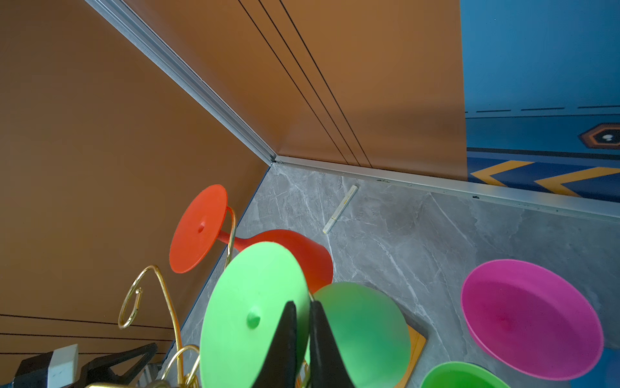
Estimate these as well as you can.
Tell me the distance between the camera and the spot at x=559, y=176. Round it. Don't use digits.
Thirty-two centimetres.
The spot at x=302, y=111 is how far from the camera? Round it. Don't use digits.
Fifty-one centimetres.
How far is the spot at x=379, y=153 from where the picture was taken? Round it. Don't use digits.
Forty-nine centimetres.
